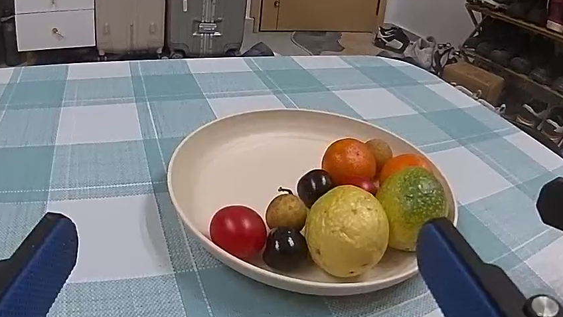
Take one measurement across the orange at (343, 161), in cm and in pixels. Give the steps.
True span ≈ 3.8 cm
Opposite edges: (321, 166), (374, 155)
Span in pixels = √((374 − 321)² + (166 − 155)²) = 54 px
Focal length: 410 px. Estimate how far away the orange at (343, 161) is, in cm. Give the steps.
Depth = focal length × true span ÷ span in pixels = 410 × 3.8 ÷ 54 = 28.9 cm
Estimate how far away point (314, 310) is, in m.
0.195
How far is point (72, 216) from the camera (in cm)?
24.3
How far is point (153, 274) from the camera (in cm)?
21.0
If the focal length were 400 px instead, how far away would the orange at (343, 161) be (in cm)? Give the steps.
Depth = focal length × true span ÷ span in pixels = 400 × 3.8 ÷ 54 = 28.1 cm
